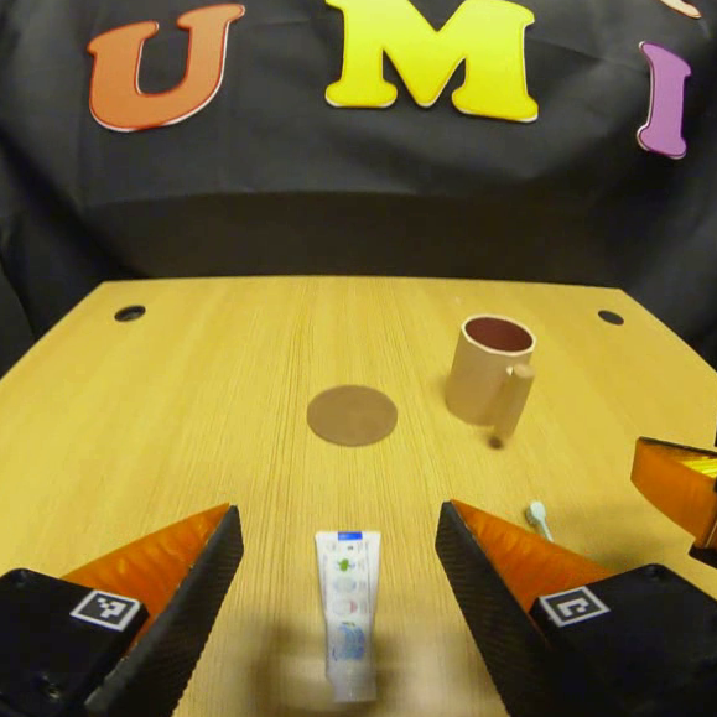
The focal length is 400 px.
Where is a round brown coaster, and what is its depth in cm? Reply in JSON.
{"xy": [352, 415], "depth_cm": 38.3}
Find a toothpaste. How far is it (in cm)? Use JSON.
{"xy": [347, 613], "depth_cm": 20.5}
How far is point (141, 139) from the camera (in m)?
0.510
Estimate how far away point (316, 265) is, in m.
0.667
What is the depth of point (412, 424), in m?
0.375
